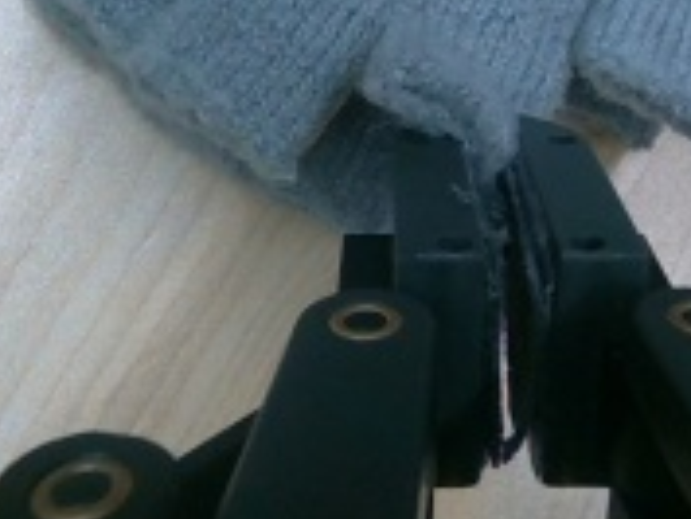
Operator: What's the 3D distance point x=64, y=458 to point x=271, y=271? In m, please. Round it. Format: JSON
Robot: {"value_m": 0.08}
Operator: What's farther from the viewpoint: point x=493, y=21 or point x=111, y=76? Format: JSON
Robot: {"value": "point x=111, y=76"}
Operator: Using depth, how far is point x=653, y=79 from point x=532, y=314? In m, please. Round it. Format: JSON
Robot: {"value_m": 0.05}
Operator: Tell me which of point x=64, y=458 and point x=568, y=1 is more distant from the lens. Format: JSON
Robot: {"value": "point x=568, y=1"}
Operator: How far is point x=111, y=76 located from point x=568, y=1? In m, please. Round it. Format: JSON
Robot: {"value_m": 0.08}
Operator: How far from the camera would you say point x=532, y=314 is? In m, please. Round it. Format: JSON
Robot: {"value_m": 0.09}
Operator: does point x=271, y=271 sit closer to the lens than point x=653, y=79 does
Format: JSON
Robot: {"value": false}
